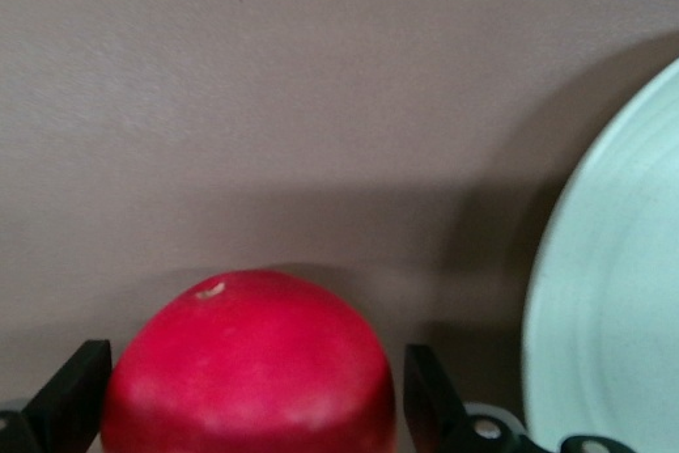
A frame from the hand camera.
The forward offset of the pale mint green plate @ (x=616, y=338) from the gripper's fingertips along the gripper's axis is 0.6 centimetres.
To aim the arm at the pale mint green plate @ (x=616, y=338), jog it 12.0 centimetres right and 0.2 centimetres up.
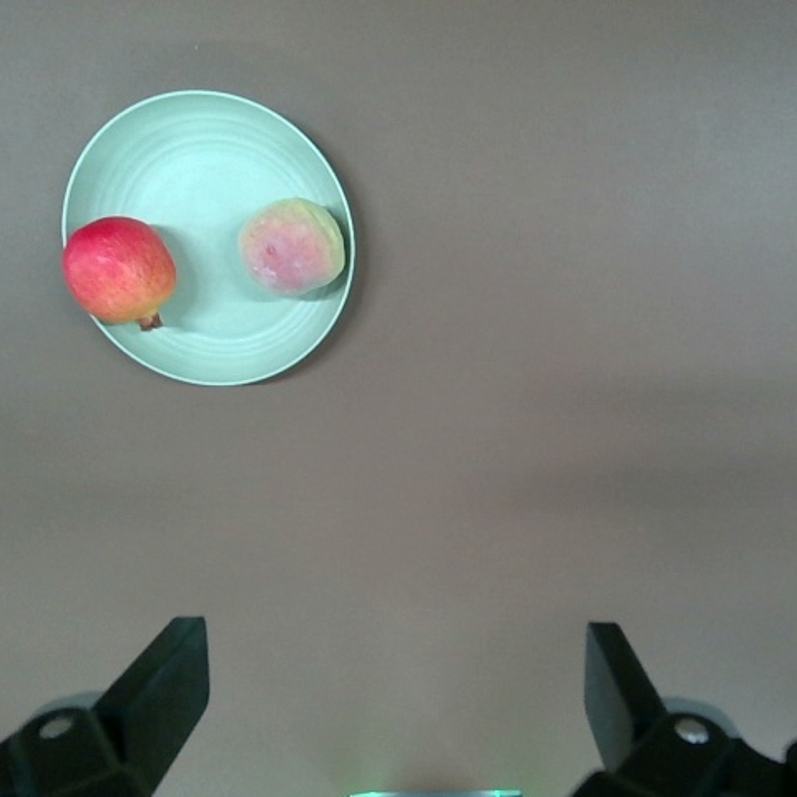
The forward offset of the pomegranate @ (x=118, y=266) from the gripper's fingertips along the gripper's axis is 32.7 centimetres.
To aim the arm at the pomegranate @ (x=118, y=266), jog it 22.8 centimetres left and 12.3 centimetres up.
